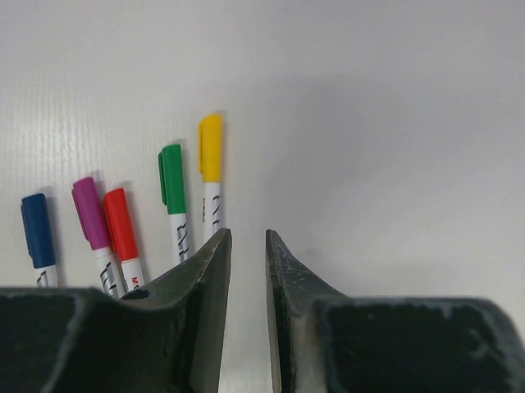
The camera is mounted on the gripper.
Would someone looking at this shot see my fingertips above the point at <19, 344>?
yes
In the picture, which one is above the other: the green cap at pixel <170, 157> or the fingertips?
the green cap at pixel <170, 157>
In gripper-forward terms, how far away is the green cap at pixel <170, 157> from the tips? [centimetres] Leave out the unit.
5.9
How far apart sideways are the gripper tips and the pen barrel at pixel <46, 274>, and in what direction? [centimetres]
left by 12.3
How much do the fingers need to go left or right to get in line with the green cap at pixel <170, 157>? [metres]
left by 0.056
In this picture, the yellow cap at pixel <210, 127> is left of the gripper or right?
left
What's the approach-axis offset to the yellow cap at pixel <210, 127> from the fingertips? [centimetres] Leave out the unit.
7.6
